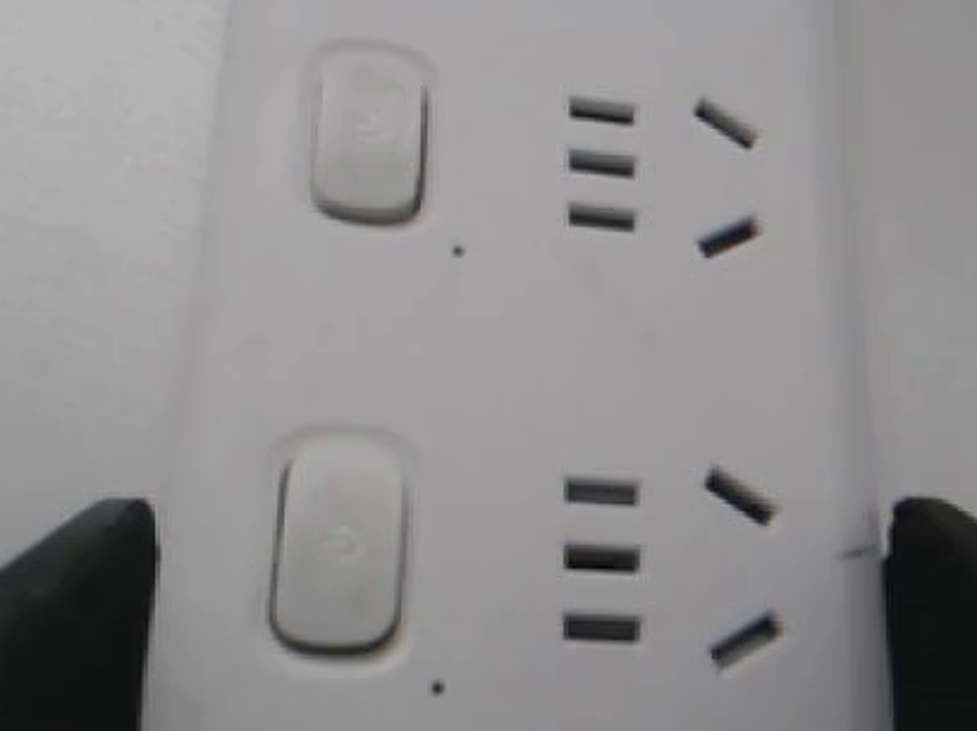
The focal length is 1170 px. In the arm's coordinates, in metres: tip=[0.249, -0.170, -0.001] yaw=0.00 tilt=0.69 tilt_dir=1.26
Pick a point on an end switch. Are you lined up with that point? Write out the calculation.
End switch: pixel (340, 543)
Spot straight below the gripper: (530, 632)
Offset right in the image ≈ -0.021 m
Offset up in the image ≈ 0.007 m
Image right, in the arm's axes = (cos(yaw), sin(yaw)) = (cos(0.00), sin(0.00)) = (1.000, 0.000)
Image up, in the arm's axes = (-sin(yaw), cos(yaw)) = (0.000, 1.000)
Move = offset right × image right + offset up × image up = -0.021 × (1.000, 0.000) + 0.007 × (0.000, 1.000) = (-0.021, 0.007) m
Target = tip + move = (0.249, -0.170) + (-0.021, 0.007) = (0.228, -0.163) m
Length of the move = √((-0.021)² + 0.007²) = 0.022 m
Lined up (within 0.02 m)? 0.022 ≥ 0.02, so no
